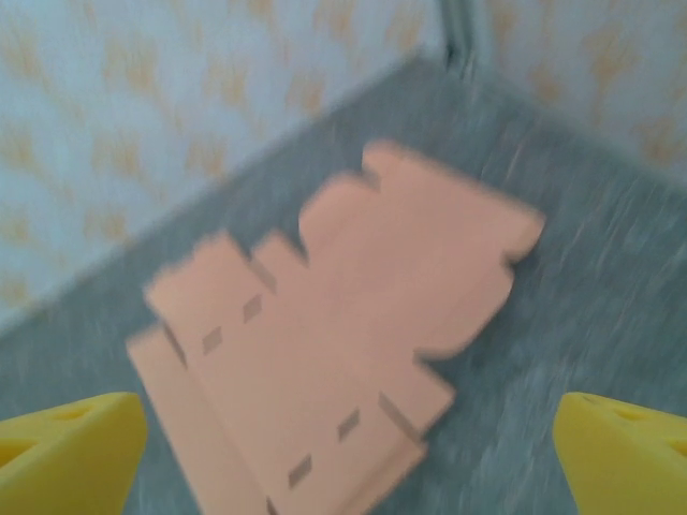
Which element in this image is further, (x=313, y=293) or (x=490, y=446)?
(x=313, y=293)

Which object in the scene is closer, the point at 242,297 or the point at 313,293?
the point at 313,293

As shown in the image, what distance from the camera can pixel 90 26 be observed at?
0.376m

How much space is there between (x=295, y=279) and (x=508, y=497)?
238 millimetres

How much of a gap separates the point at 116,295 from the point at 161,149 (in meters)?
0.173

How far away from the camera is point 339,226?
0.411m

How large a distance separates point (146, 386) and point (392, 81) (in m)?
0.433

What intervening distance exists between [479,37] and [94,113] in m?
0.441

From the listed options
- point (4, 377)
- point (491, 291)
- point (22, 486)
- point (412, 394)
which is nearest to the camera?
point (22, 486)

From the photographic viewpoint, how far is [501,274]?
32.4 cm

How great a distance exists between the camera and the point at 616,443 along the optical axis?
0.073 m

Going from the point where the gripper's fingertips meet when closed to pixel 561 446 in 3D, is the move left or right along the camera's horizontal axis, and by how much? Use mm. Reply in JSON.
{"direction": "right", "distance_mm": 46}

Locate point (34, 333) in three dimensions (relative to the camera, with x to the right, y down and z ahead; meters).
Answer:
(-0.367, 0.093, 0.487)

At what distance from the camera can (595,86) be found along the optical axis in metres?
0.389

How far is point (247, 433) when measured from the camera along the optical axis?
0.324 meters

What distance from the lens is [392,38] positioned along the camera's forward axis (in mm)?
508

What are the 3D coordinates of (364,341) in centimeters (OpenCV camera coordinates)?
(1.3, 7.0, 33.3)

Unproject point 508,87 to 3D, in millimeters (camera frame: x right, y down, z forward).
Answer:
(169, -176, 440)

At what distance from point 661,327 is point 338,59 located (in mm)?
419

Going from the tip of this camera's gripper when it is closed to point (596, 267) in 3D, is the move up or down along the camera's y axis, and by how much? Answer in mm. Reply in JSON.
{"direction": "up", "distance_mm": 25}

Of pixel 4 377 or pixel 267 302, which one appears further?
pixel 4 377

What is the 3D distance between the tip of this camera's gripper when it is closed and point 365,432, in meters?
0.220

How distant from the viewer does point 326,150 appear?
485 mm

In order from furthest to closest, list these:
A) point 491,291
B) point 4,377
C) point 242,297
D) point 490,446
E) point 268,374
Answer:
point 4,377 → point 242,297 → point 268,374 → point 491,291 → point 490,446

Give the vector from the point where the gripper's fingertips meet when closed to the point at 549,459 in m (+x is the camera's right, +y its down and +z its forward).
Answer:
(0.120, 0.088, 0.155)

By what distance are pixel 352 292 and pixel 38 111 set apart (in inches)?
13.69

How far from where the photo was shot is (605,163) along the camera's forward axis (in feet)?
1.138
